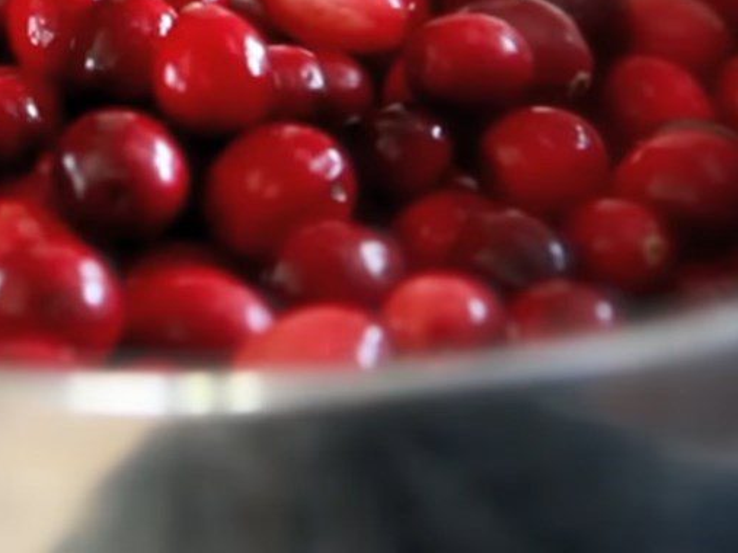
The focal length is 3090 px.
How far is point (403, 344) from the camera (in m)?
0.362
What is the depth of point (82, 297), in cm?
36.3
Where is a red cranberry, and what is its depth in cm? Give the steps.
Location: (319, 341)
Edge pixels: (237, 351), (386, 338)
Apparent span = √((386 − 237)² + (351 − 338)²) = 150 px
Actual span ≈ 1.7 cm
Distance from the camera = focal length × actual span / apparent span = 3090 × 1.7 / 150 = 35.0 cm
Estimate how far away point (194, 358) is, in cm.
36.7
